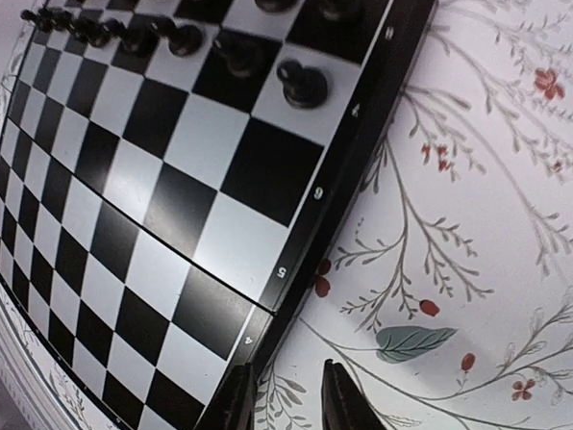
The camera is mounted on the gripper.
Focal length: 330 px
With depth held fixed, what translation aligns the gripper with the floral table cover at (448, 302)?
6.3 cm to the right / 0.7 cm up.
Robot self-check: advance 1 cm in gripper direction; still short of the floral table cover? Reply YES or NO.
YES.
